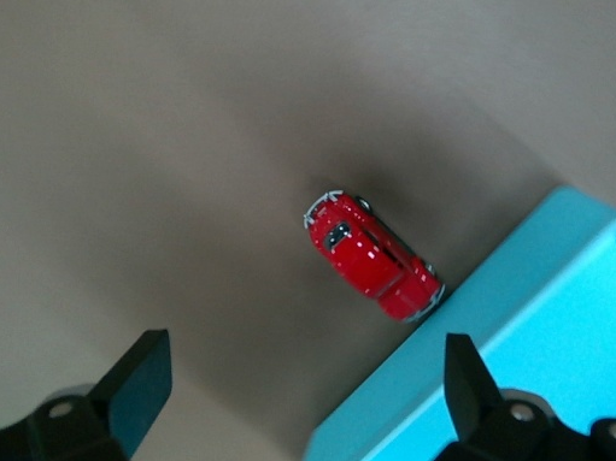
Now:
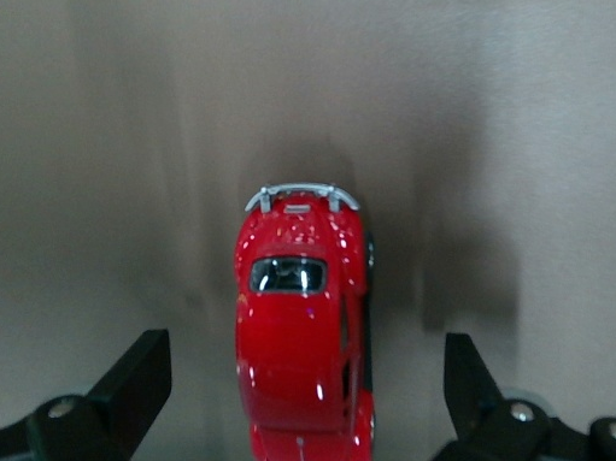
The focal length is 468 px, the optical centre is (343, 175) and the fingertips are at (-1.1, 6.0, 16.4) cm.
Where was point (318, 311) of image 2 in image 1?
[357, 239]
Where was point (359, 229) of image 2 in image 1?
[349, 198]
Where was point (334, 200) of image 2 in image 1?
[332, 197]
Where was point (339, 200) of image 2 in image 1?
[333, 195]
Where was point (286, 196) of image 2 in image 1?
[315, 211]
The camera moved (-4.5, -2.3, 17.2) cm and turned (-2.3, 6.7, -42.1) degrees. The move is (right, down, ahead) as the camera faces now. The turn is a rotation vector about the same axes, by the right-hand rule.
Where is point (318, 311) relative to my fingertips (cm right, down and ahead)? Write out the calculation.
In image 1: (357, 239)
Lens distortion: small
With the camera's turn undone = (357, 239) rotated by (2.3, -6.7, 42.1) degrees = (267, 196)
Shift in y = 196 - 311 = -115 px
Pixels from centre = 196 - 175 = 21 px
Depth = (focal length * move down - pixels from centre * move ahead) / shift = (468 * (-2.3) - 21 * 17.2) / (-115) = (-1076.4 - 361.2) / (-115) = -1437.6 / (-115) = 12.5 cm
Right of the camera = (x - centre x) * depth / focal length = (318 - 343) * 12.5 / 468 = -0.7 cm
Down from the camera = (y - centre y) * depth / focal length = (311 - 175) * 12.5 / 468 = 3.6 cm
Offset = (right, down, depth) - fingertips = (-0.7, 3.6, 12.5) - (-1.1, 6.0, 16.4) = (0.4, -2.4, -3.9) cm
Between the fingers? no
